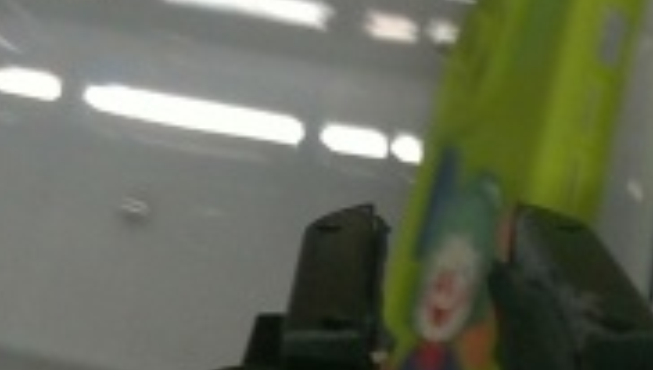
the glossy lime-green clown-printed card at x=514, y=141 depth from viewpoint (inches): 5.5
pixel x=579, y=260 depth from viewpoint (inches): 3.4
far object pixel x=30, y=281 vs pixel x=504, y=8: pixel x=30, y=281
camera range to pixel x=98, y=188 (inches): 8.7
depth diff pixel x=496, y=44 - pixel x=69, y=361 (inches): -1.4
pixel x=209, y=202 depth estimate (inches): 8.6
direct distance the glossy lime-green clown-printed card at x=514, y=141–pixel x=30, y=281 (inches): 5.6
